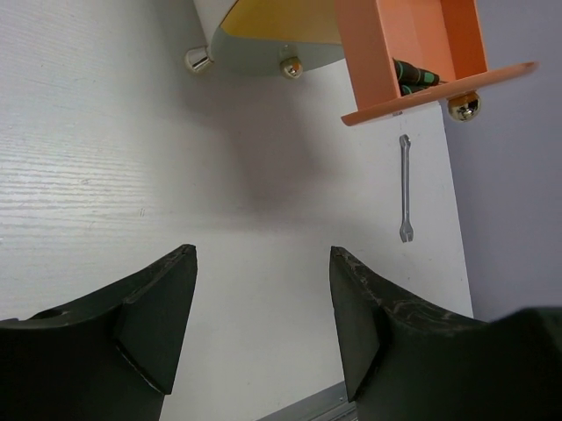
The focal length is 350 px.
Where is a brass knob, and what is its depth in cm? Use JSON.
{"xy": [465, 107], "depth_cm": 25.0}
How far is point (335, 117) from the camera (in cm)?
48.5
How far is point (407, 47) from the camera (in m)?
0.275
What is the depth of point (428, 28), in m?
0.305
